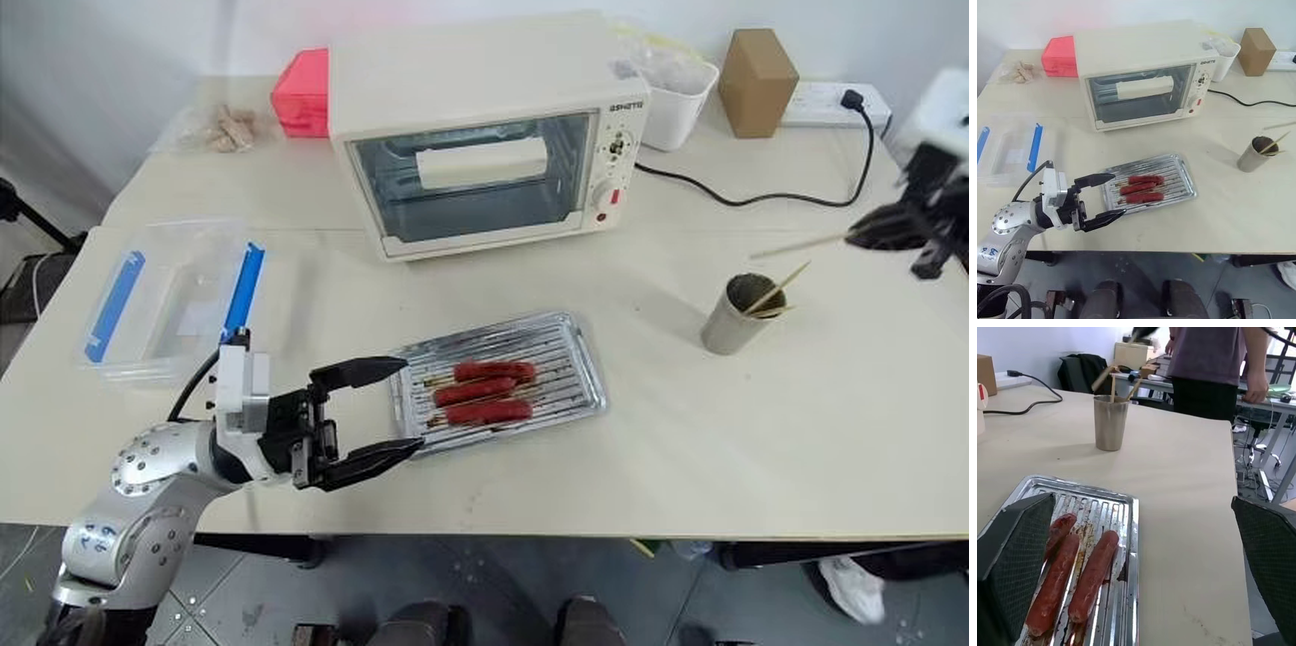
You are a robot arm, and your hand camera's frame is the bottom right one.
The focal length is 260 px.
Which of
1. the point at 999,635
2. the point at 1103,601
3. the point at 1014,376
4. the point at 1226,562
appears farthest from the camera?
the point at 1014,376

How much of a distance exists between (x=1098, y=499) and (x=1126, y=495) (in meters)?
0.035

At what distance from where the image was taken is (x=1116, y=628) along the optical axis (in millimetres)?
178

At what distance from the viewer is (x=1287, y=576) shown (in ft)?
0.235

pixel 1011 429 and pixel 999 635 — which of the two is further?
pixel 1011 429

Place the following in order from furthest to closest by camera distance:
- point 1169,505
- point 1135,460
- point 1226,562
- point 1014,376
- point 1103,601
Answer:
1. point 1014,376
2. point 1135,460
3. point 1169,505
4. point 1226,562
5. point 1103,601

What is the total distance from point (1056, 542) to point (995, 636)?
178 mm

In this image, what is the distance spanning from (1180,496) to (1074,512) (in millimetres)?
144

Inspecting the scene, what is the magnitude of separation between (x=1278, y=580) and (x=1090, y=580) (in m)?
0.157

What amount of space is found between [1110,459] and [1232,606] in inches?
11.31

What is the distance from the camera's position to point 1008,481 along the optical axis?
32.5 centimetres

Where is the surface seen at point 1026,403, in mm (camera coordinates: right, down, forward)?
(-283, -213, 651)

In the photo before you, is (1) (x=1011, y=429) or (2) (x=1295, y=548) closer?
(2) (x=1295, y=548)

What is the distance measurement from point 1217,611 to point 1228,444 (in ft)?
1.479

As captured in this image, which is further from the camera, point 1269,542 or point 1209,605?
point 1209,605

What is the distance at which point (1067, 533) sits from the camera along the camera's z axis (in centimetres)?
25.0

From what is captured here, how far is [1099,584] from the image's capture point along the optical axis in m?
0.206

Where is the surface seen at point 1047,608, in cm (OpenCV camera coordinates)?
(-6.3, 8.6, 17.8)

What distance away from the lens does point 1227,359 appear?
1.029 meters

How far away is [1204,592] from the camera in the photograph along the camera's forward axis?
0.223 metres

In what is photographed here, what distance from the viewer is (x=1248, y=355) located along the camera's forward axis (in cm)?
95.8

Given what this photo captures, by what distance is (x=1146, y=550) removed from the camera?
0.253 metres

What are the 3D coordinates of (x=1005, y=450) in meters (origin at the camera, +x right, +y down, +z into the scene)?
(-0.210, -0.058, 0.406)
